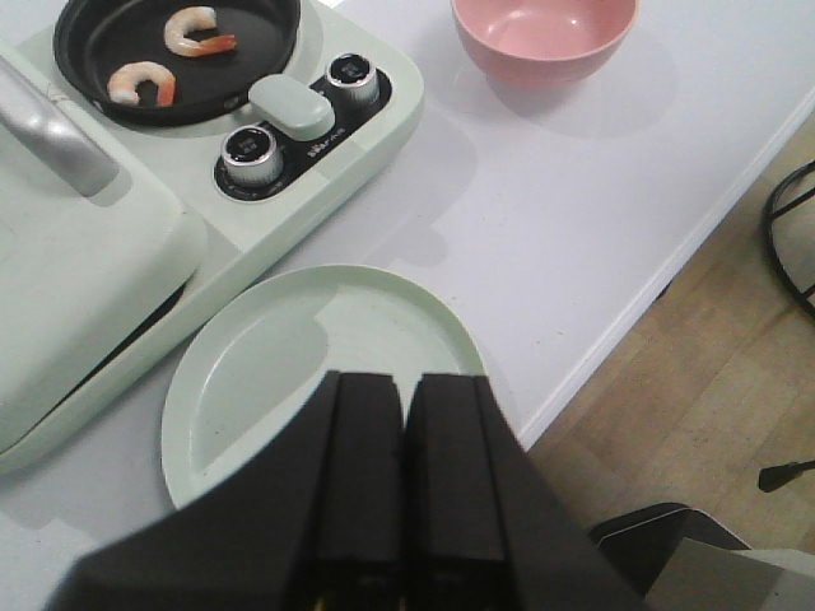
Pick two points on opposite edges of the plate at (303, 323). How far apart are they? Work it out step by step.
True span ≈ 17.3 cm
Edges: (163, 418), (441, 301)
Apparent span = √((441 - 163)² + (418 - 301)²) = 302 px
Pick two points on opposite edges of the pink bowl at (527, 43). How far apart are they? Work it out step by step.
True span ≈ 10.7 cm
Edges: (462, 43), (619, 43)
Apparent span = 619 - 462 = 157 px
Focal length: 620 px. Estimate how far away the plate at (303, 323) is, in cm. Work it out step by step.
Depth = focal length · true span / apparent span = 620 · 17.3 / 302 = 35.5 cm
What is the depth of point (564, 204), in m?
0.438
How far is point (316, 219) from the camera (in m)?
0.398
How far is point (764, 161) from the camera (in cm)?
44.9
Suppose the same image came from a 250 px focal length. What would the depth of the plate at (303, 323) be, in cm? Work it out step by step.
Depth = focal length · true span / apparent span = 250 · 17.3 / 302 = 14.3 cm
